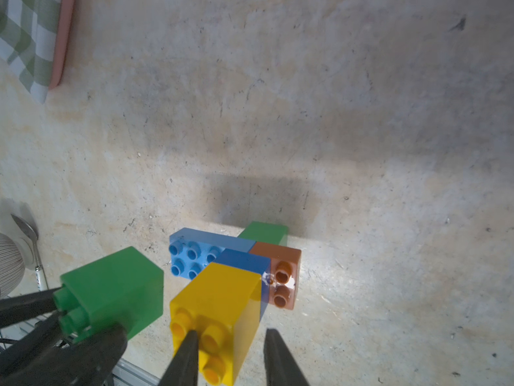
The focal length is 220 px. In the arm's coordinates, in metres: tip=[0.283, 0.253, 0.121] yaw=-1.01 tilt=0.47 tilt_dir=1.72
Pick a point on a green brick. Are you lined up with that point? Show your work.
Green brick: at (271, 233)
Where the gripper would land: (235, 334)
Offset right in the image ≈ -0.010 m (measured parallel to the ground, though from here the point appears right of the landing spot)
Offset up in the image ≈ 0.008 m
Image right, in the arm's axes = (cos(yaw), sin(yaw)) = (cos(-1.01), sin(-1.01)) = (0.532, -0.847)
Image up, in the arm's axes = (-sin(yaw), cos(yaw)) = (0.847, 0.532)
Move = offset right × image right + offset up × image up = -0.010 × (0.532, -0.847) + 0.008 × (0.847, 0.532) = (0.001, 0.013) m
Target = tip + move = (0.283, 0.253) + (0.001, 0.013) = (0.284, 0.266) m
Length of the move = √(0.001² + 0.013²) = 0.013 m
Lined up (within 0.02 m)? 0.013 < 0.02, so yes
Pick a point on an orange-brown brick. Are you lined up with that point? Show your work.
Orange-brown brick: at (284, 257)
Where the gripper would land: (235, 334)
Offset right in the image ≈ 0.008 m
Offset up in the image ≈ 0.009 m
Image right, in the arm's axes = (cos(yaw), sin(yaw)) = (cos(-1.01), sin(-1.01)) = (0.532, -0.847)
Image up, in the arm's axes = (-sin(yaw), cos(yaw)) = (0.847, 0.532)
Move = offset right × image right + offset up × image up = 0.008 × (0.532, -0.847) + 0.009 × (0.847, 0.532) = (0.012, -0.002) m
Target = tip + move = (0.283, 0.253) + (0.012, -0.002) = (0.295, 0.251) m
Length of the move = √(0.012² + (-0.002)²) = 0.012 m
Lined up (within 0.02 m)? 0.012 < 0.02, so yes
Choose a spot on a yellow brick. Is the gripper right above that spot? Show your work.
Yellow brick: at (215, 307)
Where the gripper would land: (235, 334)
Offset right in the image ≈ -0.009 m
Offset up in the image ≈ 0.010 m
Image right, in the arm's axes = (cos(yaw), sin(yaw)) = (cos(-1.01), sin(-1.01)) = (0.532, -0.847)
Image up, in the arm's axes = (-sin(yaw), cos(yaw)) = (0.847, 0.532)
Move = offset right × image right + offset up × image up = -0.009 × (0.532, -0.847) + 0.010 × (0.847, 0.532) = (0.004, 0.013) m
Target = tip + move = (0.283, 0.253) + (0.004, 0.013) = (0.287, 0.266) m
Length of the move = √(0.004² + 0.013²) = 0.014 m
Lined up (within 0.02 m)? 0.014 < 0.02, so yes
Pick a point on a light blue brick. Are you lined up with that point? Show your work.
Light blue brick: at (195, 247)
Where the gripper would land: (235, 334)
Offset right in the image ≈ -0.056 m
Offset up in the image ≈ 0.005 m
Image right, in the arm's axes = (cos(yaw), sin(yaw)) = (cos(-1.01), sin(-1.01)) = (0.532, -0.847)
Image up, in the arm's axes = (-sin(yaw), cos(yaw)) = (0.847, 0.532)
Move = offset right × image right + offset up × image up = -0.056 × (0.532, -0.847) + 0.005 × (0.847, 0.532) = (-0.026, 0.050) m
Target = tip + move = (0.283, 0.253) + (-0.026, 0.050) = (0.257, 0.303) m
Length of the move = √((-0.026)² + 0.050²) = 0.056 m
Lined up (within 0.02 m)? 0.056 ≥ 0.02, so no
